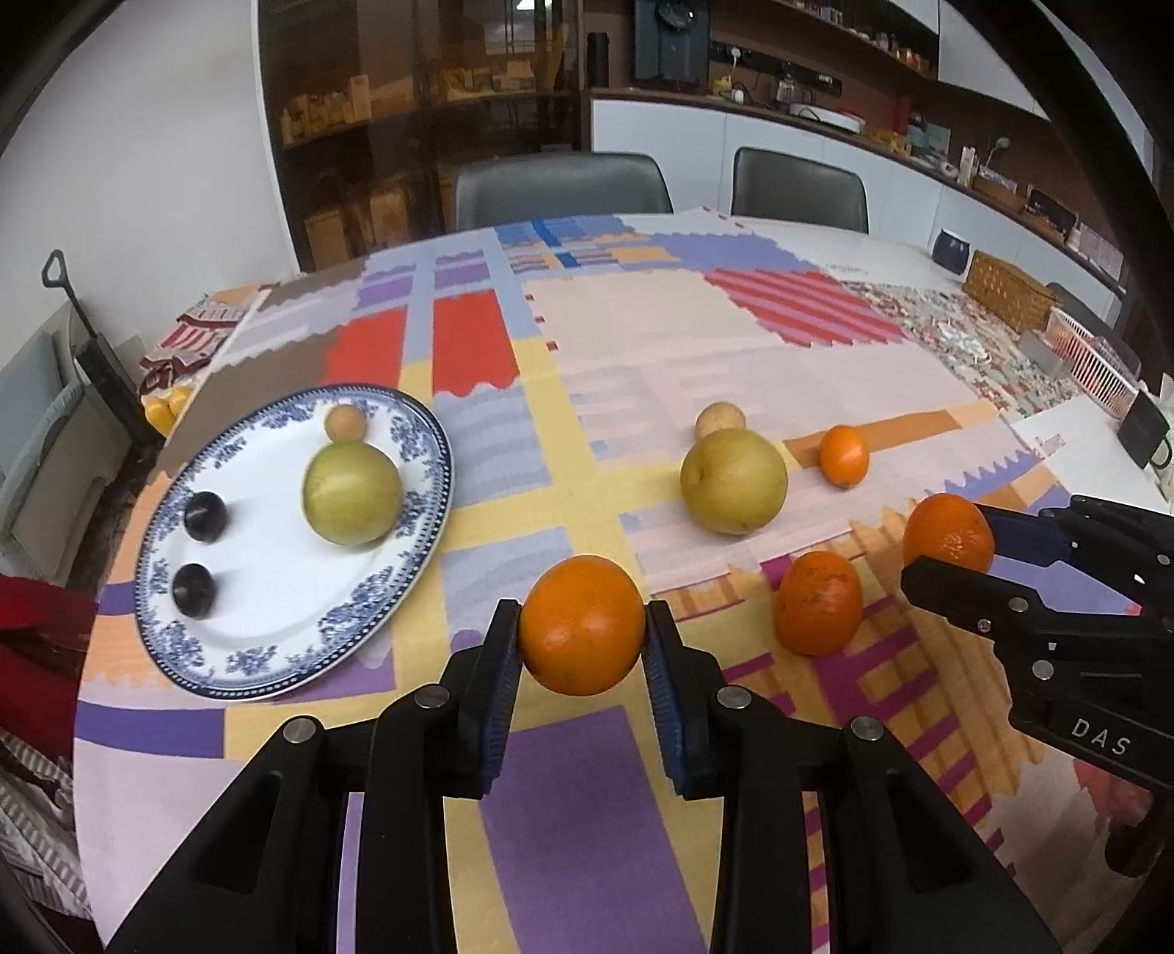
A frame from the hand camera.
Which direction, left or right, must x grow across the image so that the orange located at (584, 624) gets a smaller x than the green pear?
Options: left | right
left
If this shot were printed on clear film and looked at from the front, would the green pear appear on the right or left of the orange located at (584, 624)?
Options: right | left
left
If the orange located at (584, 624) and the green pear swapped places, would the orange located at (584, 624) end up farther from the camera than it is now?
Options: no | yes
yes
